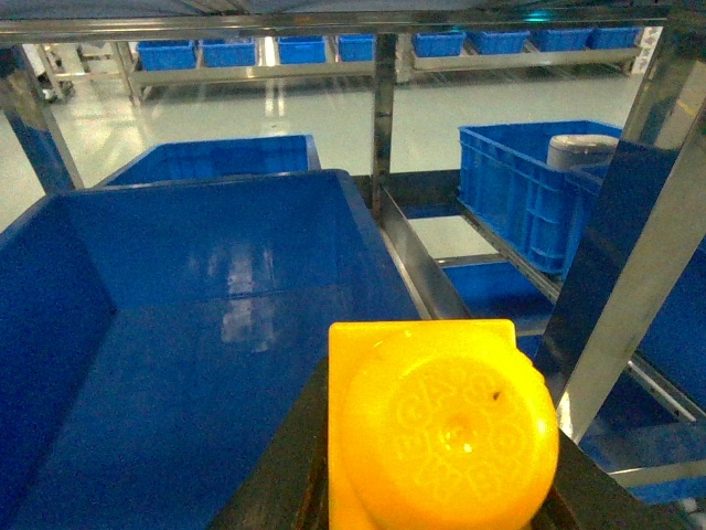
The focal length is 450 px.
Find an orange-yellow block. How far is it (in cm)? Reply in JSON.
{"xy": [445, 433], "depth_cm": 6.1}
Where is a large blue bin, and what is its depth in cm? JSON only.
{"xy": [206, 159], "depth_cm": 93.5}
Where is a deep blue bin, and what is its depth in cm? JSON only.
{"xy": [170, 308], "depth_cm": 59.9}
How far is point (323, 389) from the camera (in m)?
0.078
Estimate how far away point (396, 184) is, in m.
1.029
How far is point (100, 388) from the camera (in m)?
0.484
